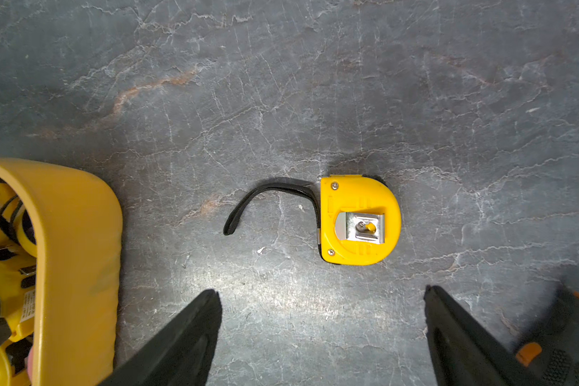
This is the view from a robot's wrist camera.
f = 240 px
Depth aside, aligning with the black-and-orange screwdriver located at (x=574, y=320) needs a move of 161 mm to the right and 58 mm down.
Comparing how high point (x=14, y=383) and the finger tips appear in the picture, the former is lower.
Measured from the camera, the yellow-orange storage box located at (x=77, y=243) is 164 mm away.
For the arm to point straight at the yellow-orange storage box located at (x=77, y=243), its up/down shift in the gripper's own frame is 25 mm down.
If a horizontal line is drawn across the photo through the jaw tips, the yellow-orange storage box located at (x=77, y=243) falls above it.
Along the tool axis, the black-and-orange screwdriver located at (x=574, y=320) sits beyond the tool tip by 36 mm.
